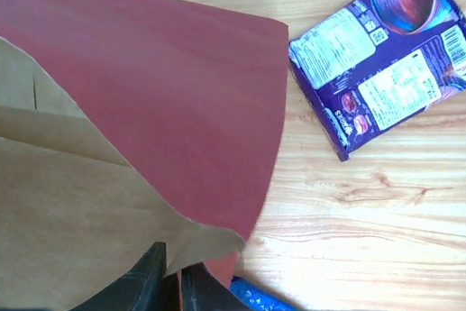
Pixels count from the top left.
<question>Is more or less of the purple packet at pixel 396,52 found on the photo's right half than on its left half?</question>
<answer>more</answer>
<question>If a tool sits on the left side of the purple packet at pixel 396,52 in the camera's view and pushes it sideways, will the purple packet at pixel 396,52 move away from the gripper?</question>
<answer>yes</answer>
